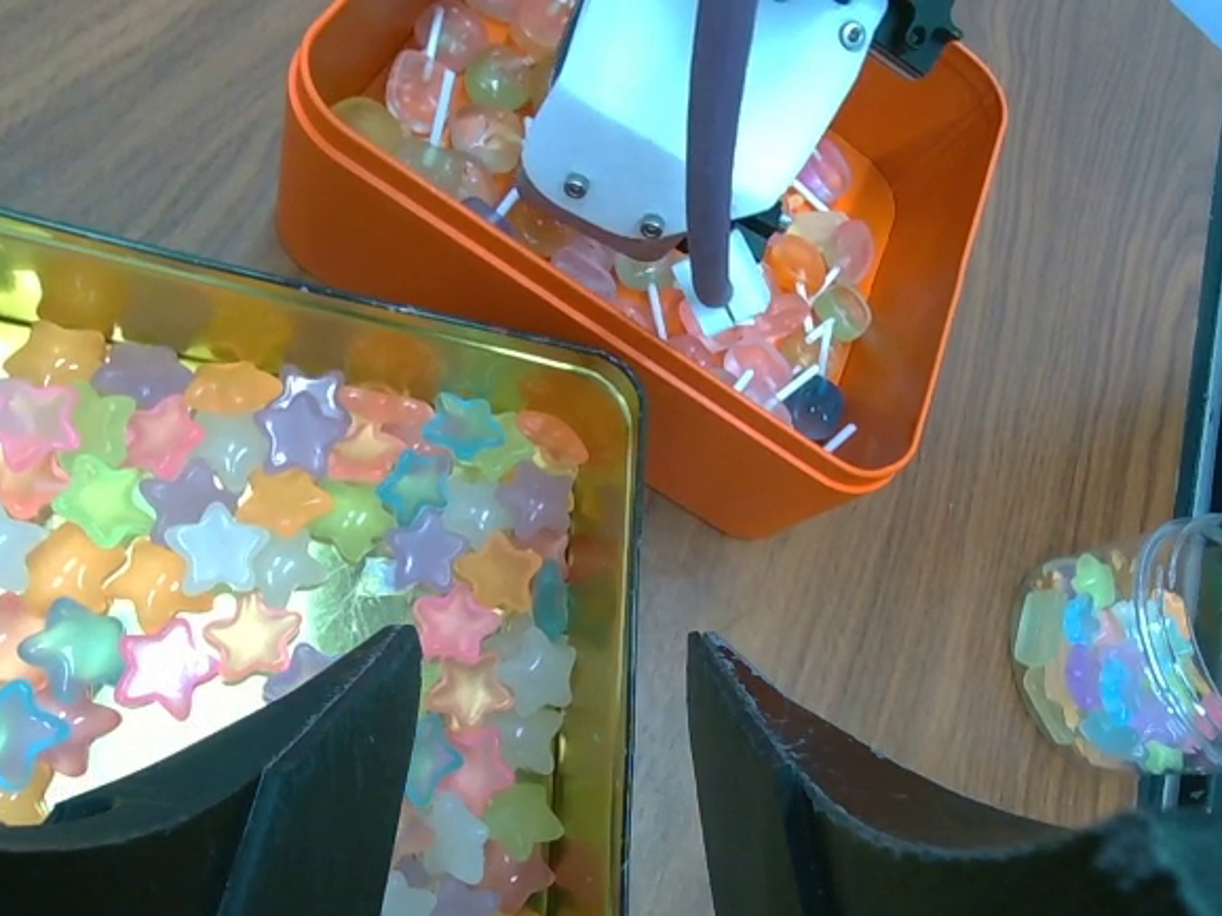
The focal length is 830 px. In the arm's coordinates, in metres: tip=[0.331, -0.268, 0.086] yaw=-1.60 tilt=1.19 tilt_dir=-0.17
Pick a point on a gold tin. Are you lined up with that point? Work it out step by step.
Gold tin: pixel (15, 269)
Spot straight below the gripper: (475, 687)
Offset right in the image ≈ -0.107 m
Offset up in the image ≈ 0.078 m
Image right, in the arm's axes = (cos(yaw), sin(yaw)) = (cos(-1.60), sin(-1.60)) = (-0.029, -1.000)
Image up, in the arm's axes = (-sin(yaw), cos(yaw)) = (1.000, -0.029)
Move = offset right × image right + offset up × image up = -0.107 × (-0.029, -1.000) + 0.078 × (1.000, -0.029) = (0.081, 0.105) m
Goal = tip + move = (0.331, -0.268) + (0.081, 0.105) = (0.412, -0.163) m
Length of the move = √(0.081² + 0.105²) = 0.133 m
Lined up (within 0.02 m)? 0.133 ≥ 0.02, so no
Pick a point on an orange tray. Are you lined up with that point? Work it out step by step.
Orange tray: pixel (366, 222)
Spot straight below the gripper: (475, 687)
Offset right in the image ≈ -0.039 m
Offset up in the image ≈ 0.106 m
Image right, in the arm's axes = (cos(yaw), sin(yaw)) = (cos(-1.60), sin(-1.60)) = (-0.029, -1.000)
Image up, in the arm's axes = (-sin(yaw), cos(yaw)) = (1.000, -0.029)
Move = offset right × image right + offset up × image up = -0.039 × (-0.029, -1.000) + 0.106 × (1.000, -0.029) = (0.107, 0.036) m
Goal = tip + move = (0.331, -0.268) + (0.107, 0.036) = (0.438, -0.232) m
Length of the move = √(0.107² + 0.036²) = 0.113 m
Lined up (within 0.02 m)? 0.113 ≥ 0.02, so no
